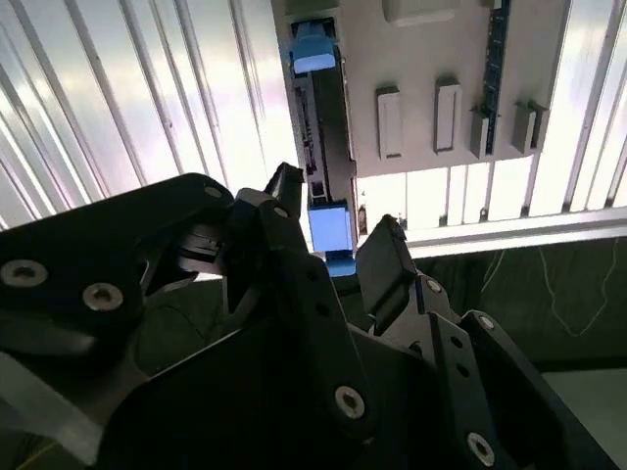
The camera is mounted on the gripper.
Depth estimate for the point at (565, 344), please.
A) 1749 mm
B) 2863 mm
A
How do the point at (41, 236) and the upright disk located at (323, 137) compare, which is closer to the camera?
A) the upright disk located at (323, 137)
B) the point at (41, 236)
B
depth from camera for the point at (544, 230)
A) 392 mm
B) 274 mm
A
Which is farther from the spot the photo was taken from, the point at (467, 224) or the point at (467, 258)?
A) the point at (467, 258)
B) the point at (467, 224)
A
